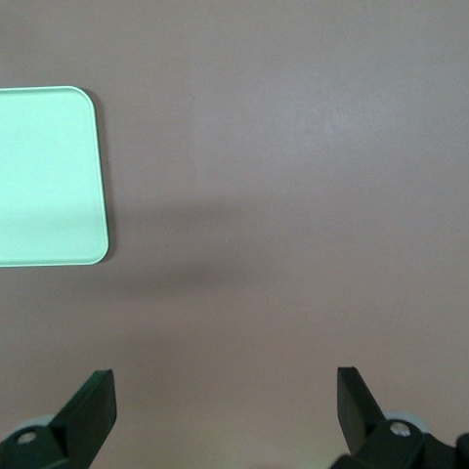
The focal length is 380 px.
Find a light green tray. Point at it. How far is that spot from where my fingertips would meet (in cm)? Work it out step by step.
Where the fingertips would meet: at (226, 373), depth ≈ 16.4 cm
Light green tray: at (20, 190), depth ≈ 57.6 cm
Ahead = object depth − fingertip depth = 57.6 − 16.4 = 41.2 cm
Right of the fingertips ≈ -34.5 cm
Down from the fingertips ≈ -13.0 cm
Straight-line distance = √(ahead² + right² + down²) = √(41.2² + (-34.5)² + (-13.0)²) = 55.3 cm
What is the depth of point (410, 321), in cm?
61.2
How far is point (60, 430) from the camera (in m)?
0.113
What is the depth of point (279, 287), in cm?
60.4
